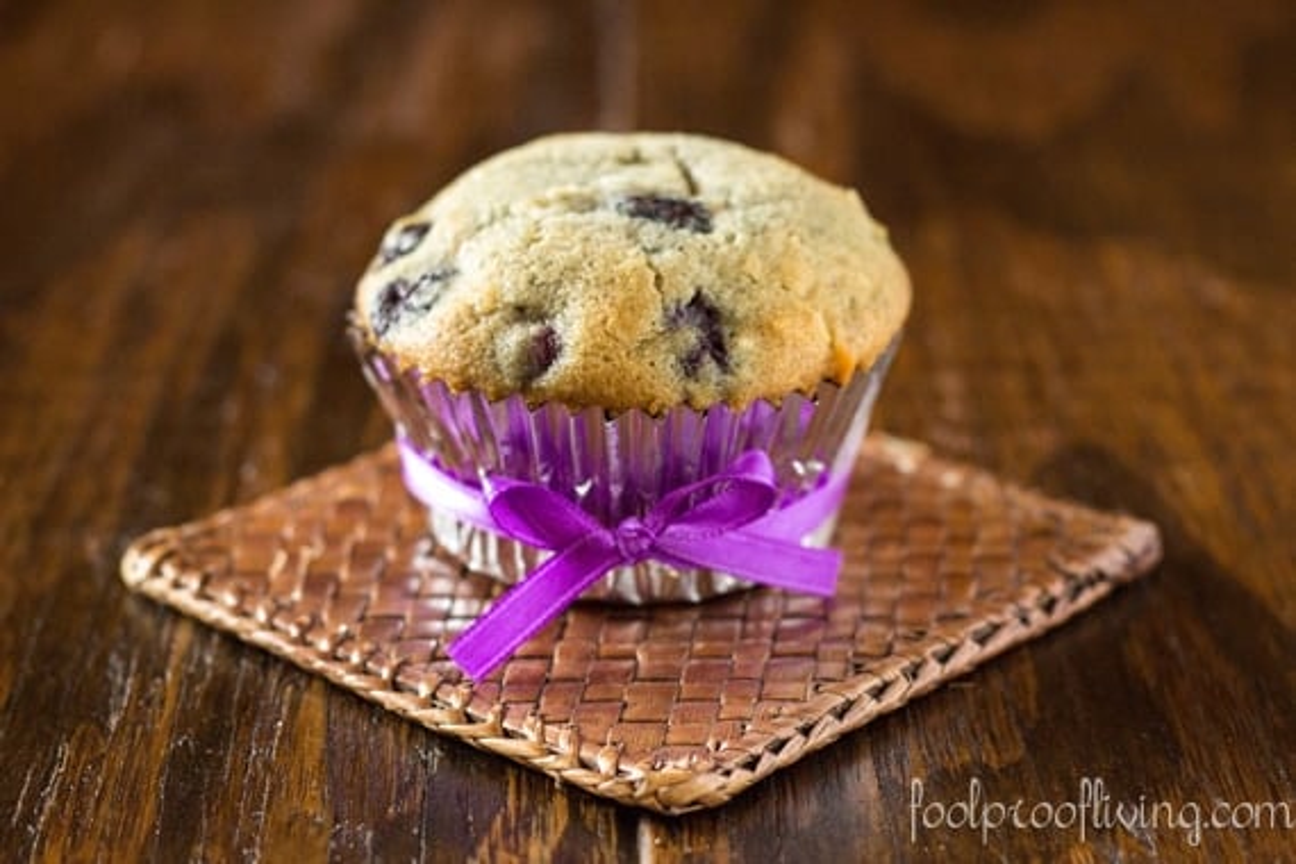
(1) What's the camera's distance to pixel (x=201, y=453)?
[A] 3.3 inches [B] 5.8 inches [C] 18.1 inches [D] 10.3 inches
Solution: C
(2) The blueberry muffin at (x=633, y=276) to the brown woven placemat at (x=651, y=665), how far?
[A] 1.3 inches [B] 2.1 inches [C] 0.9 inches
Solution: B
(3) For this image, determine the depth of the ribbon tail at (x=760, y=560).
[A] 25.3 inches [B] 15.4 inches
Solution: B
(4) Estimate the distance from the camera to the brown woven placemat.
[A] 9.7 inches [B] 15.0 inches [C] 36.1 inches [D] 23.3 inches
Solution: B
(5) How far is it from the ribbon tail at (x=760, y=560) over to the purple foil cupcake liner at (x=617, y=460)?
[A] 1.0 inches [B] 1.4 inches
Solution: A
